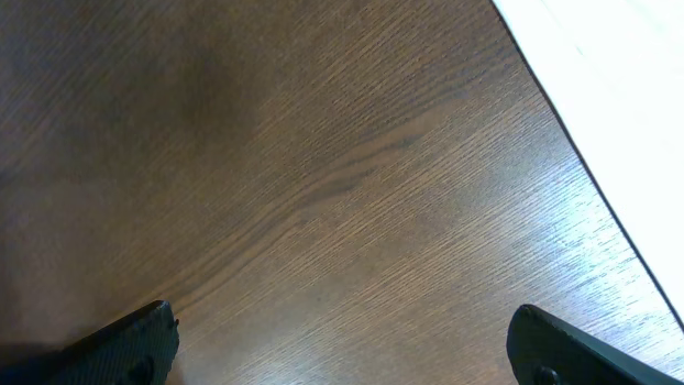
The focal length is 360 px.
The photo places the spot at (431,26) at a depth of 222 mm.
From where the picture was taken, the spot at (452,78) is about 227 mm away.
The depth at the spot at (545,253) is 245 mm.
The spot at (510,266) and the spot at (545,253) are 25 mm apart.
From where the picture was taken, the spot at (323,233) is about 264 mm away.
